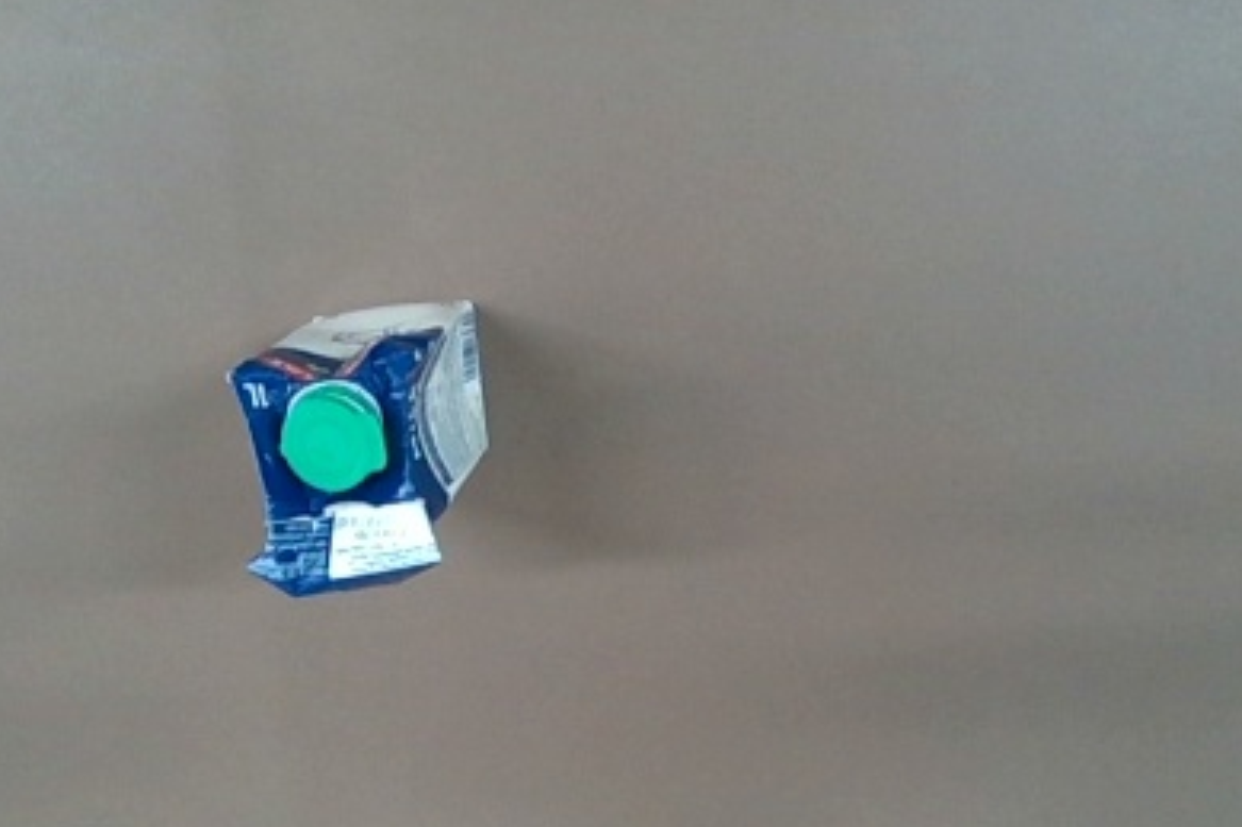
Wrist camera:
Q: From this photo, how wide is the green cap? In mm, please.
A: 33 millimeters
